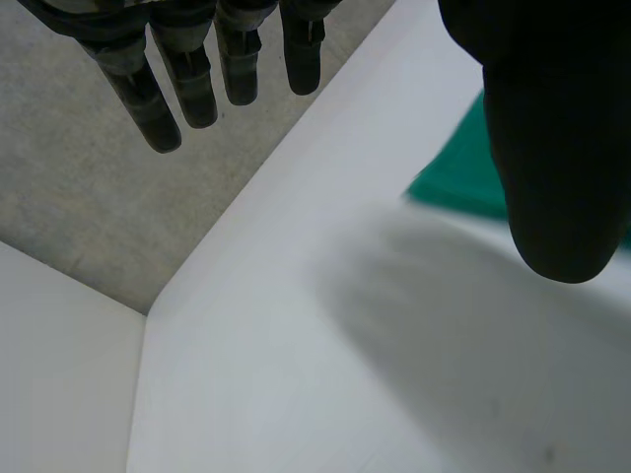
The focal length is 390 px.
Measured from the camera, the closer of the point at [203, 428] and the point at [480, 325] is the point at [480, 325].
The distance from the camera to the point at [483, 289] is twenty-one centimetres.
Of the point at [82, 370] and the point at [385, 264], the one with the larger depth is the point at [82, 370].
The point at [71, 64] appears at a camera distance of fifty-four centimetres.
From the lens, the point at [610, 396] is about fifteen centimetres away.
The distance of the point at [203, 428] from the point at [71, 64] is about fifty-two centimetres.
